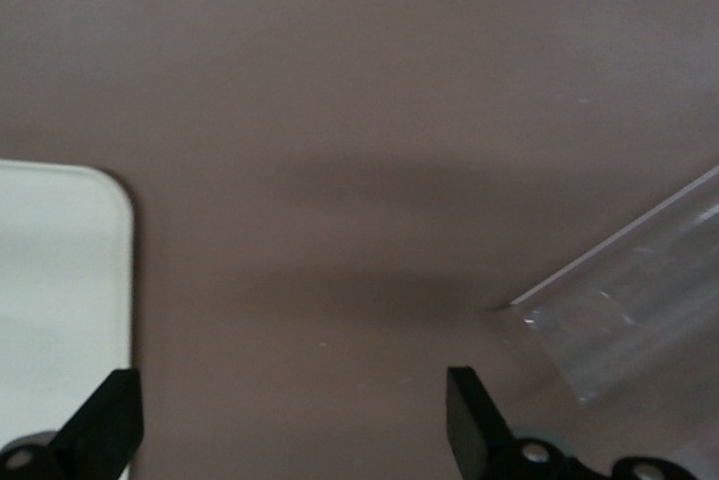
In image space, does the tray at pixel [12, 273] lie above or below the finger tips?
The tray at pixel [12, 273] appears above the finger tips in the picture.
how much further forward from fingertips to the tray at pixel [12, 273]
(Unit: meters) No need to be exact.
About 0.20 m along the axis.
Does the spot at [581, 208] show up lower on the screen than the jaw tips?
No.
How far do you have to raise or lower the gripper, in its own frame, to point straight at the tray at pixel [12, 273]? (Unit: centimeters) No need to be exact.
In gripper coordinates, the vertical correction needed to align with the tray at pixel [12, 273] is 3 cm down.
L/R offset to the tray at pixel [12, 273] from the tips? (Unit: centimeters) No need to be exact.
Roughly 21 cm to the left for the tray at pixel [12, 273].
